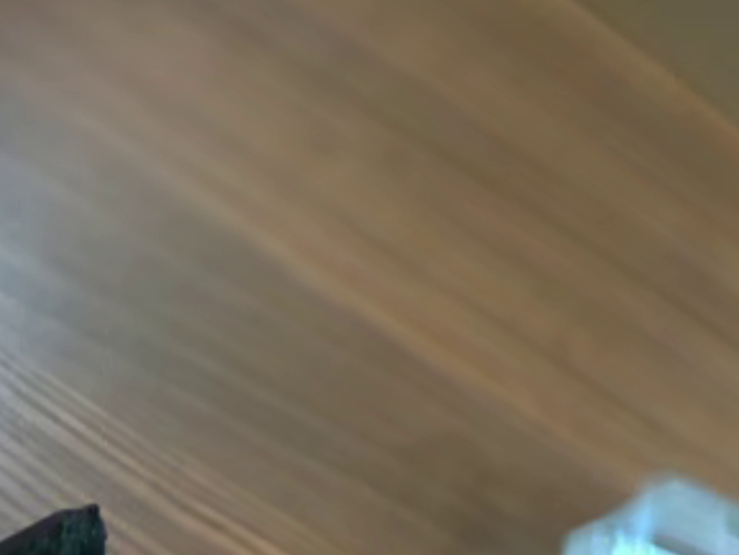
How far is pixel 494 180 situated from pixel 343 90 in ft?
0.392

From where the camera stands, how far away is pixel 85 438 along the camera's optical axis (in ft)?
1.389

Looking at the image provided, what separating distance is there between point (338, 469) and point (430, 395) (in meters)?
0.071

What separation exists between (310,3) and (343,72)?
5.9 centimetres

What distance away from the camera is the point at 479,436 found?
1.605 ft

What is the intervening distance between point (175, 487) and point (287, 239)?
0.507 feet

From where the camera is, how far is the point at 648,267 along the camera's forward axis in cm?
59.3

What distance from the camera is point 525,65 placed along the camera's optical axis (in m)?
0.641

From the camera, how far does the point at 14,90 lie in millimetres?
490

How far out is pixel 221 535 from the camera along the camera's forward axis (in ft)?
1.387

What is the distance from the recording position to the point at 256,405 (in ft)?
1.496

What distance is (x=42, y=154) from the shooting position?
0.479 m

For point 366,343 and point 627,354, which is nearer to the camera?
point 366,343

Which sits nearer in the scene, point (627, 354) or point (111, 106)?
point (111, 106)

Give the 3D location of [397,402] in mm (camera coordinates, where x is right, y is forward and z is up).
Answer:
(18, 483, -72)

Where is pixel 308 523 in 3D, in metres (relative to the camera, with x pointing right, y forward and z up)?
(-0.029, 0.438, -0.125)

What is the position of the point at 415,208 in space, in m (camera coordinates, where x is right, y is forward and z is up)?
(0.032, 0.546, 0.045)

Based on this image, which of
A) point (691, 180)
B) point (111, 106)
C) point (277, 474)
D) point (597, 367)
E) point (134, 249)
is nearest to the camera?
point (277, 474)

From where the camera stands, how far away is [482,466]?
0.482 m

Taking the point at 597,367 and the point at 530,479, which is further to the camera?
the point at 597,367

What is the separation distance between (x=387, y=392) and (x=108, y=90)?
237 millimetres

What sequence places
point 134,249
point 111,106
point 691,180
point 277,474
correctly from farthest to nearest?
point 691,180
point 111,106
point 134,249
point 277,474

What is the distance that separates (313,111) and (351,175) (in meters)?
0.051
